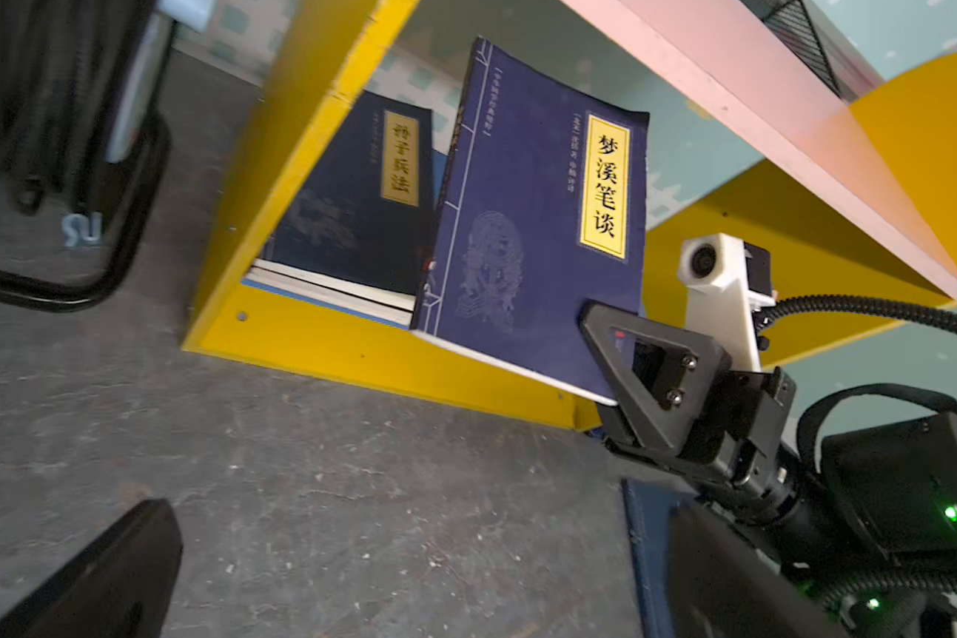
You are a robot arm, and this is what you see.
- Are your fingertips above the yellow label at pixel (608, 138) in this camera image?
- No.
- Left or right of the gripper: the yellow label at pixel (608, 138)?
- My answer: right.
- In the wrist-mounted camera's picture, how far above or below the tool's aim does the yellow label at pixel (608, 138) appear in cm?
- Looks like 0.7 centimetres up.
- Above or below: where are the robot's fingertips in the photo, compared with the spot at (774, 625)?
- In the photo, the robot's fingertips are above the spot at (774, 625).
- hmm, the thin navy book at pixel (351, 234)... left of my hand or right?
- Left for the thin navy book at pixel (351, 234).
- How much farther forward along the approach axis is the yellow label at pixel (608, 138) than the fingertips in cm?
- 23.9 centimetres.
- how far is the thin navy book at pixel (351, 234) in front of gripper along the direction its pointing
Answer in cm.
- The thin navy book at pixel (351, 234): 25.1 centimetres.
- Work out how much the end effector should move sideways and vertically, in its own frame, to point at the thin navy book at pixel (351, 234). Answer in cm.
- You'd move 4.4 centimetres left and 5.9 centimetres down.
